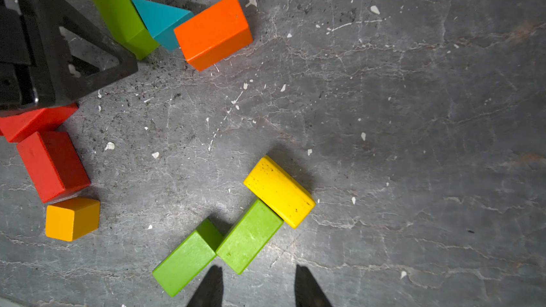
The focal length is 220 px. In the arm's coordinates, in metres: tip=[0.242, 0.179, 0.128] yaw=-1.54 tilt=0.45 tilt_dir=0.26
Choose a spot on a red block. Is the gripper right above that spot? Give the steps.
Red block: at (47, 152)
Spot straight below the gripper: (275, 212)
Error right in the picture ≈ -0.217 m
Error up in the picture ≈ 0.046 m
Picture right, in the arm's axes = (cos(yaw), sin(yaw)) = (cos(-1.54), sin(-1.54)) = (0.031, -1.000)
Picture up, in the arm's axes = (-sin(yaw), cos(yaw)) = (1.000, 0.031)
Move = error right * picture right + error up * picture up = -0.217 * (0.031, -1.000) + 0.046 * (1.000, 0.031) = (0.039, 0.218) m
Target = tip + move = (0.242, 0.179) + (0.039, 0.218) = (0.281, 0.397) m
Length of the move = sqrt(0.039^2 + 0.218^2) = 0.221 m
Lined up (within 0.02 m)? 0.221 >= 0.02, so no
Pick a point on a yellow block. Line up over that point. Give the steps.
Yellow block: at (269, 181)
Spot straight below the gripper: (275, 212)
Error right in the picture ≈ -0.006 m
Error up in the picture ≈ 0.024 m
Picture right, in the arm's axes = (cos(yaw), sin(yaw)) = (cos(-1.54), sin(-1.54)) = (0.031, -1.000)
Picture up, in the arm's axes = (-sin(yaw), cos(yaw)) = (1.000, 0.031)
Move = error right * picture right + error up * picture up = -0.006 * (0.031, -1.000) + 0.024 * (1.000, 0.031) = (0.024, 0.007) m
Target = tip + move = (0.242, 0.179) + (0.024, 0.007) = (0.266, 0.186) m
Length of the move = sqrt(0.024^2 + 0.007^2) = 0.025 m
Lined up before the move (within 0.02 m)? 0.025 >= 0.02, so no
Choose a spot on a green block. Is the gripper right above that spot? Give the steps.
Green block: at (193, 254)
Spot straight below the gripper: (275, 212)
Error right in the picture ≈ -0.072 m
Error up in the picture ≈ -0.038 m
Picture right, in the arm's axes = (cos(yaw), sin(yaw)) = (cos(-1.54), sin(-1.54)) = (0.031, -1.000)
Picture up, in the arm's axes = (-sin(yaw), cos(yaw)) = (1.000, 0.031)
Move = error right * picture right + error up * picture up = -0.072 * (0.031, -1.000) + (-0.038) * (1.000, 0.031) = (-0.040, 0.071) m
Target = tip + move = (0.242, 0.179) + (-0.040, 0.071) = (0.202, 0.250) m
Length of the move = sqrt((-0.040)^2 + 0.071^2) = 0.081 m
Lined up (within 0.02 m)? 0.081 >= 0.02, so no
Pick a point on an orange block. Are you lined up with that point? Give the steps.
Orange block: at (215, 33)
Spot straight below the gripper: (275, 212)
Error right in the picture ≈ -0.051 m
Error up in the picture ≈ 0.140 m
Picture right, in the arm's axes = (cos(yaw), sin(yaw)) = (cos(-1.54), sin(-1.54)) = (0.031, -1.000)
Picture up, in the arm's axes = (-sin(yaw), cos(yaw)) = (1.000, 0.031)
Move = error right * picture right + error up * picture up = -0.051 * (0.031, -1.000) + 0.140 * (1.000, 0.031) = (0.138, 0.055) m
Target = tip + move = (0.242, 0.179) + (0.138, 0.055) = (0.380, 0.234) m
Length of the move = sqrt(0.138^2 + 0.055^2) = 0.149 m
Lined up (within 0.02 m)? 0.149 >= 0.02, so no
